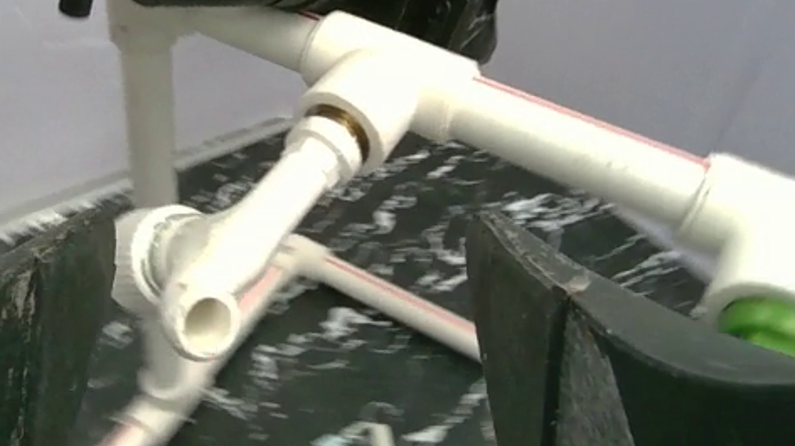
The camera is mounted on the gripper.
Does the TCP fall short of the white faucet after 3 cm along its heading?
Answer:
nope
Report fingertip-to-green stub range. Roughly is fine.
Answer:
It's 14 cm.
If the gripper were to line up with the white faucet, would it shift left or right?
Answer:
Left, I think.
